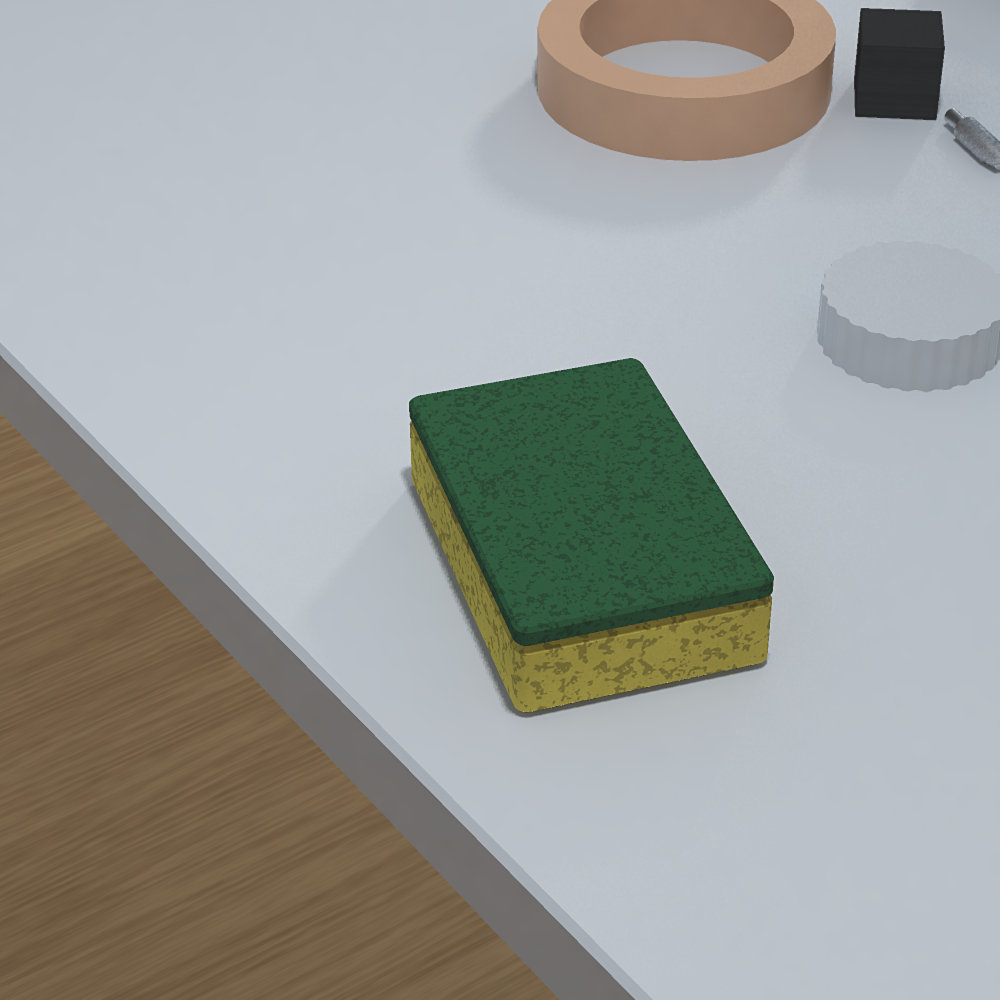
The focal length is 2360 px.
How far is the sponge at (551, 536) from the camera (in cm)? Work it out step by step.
True size ~ 7.6 cm
Edges: (448, 559), (726, 500)
Apparent size = sqrt((726 - 448)**2 + (559 - 500)**2) = 284 px
Depth = focal length * true size / apparent size = 2360 * 7.6 / 284 = 63.2 cm
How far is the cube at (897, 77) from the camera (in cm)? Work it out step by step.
True size ~ 3.8 cm
Edges: (896, 118), (901, 10)
Apparent size = sqrt((901 - 896)**2 + (118 - 10)**2) = 108 px
Depth = focal length * true size / apparent size = 2360 * 3.8 / 108 = 83.0 cm
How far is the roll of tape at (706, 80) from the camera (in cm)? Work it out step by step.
True size ~ 10.3 cm
Edges: (538, 80), (831, 80)
Apparent size = 831 - 538 = 293 px
Depth = focal length * true size / apparent size = 2360 * 10.3 / 293 = 83.0 cm
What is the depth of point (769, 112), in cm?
80.5
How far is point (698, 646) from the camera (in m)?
0.590
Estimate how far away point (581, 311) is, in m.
0.734
